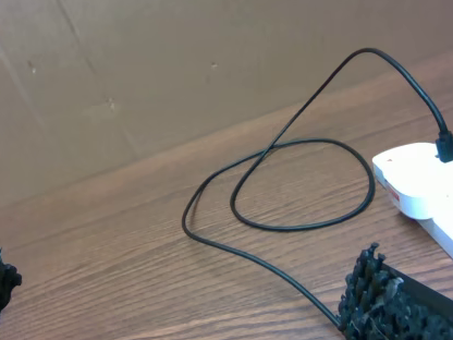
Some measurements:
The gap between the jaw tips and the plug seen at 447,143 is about 27cm.
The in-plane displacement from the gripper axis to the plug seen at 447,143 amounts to 20cm right and 4cm down.
